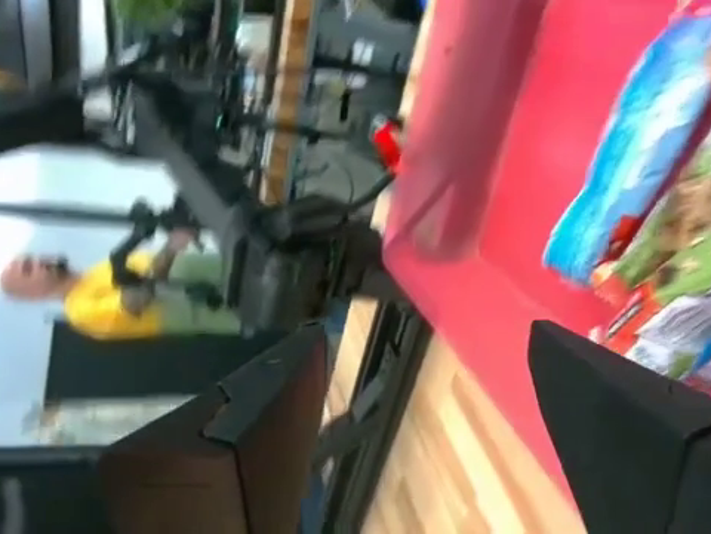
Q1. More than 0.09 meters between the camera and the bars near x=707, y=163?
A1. yep

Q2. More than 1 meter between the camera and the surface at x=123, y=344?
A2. yep

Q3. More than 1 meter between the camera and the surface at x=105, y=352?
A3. yep

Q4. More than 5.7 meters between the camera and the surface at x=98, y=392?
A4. nope

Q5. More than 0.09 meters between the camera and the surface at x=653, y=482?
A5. nope

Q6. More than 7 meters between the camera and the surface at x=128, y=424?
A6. nope

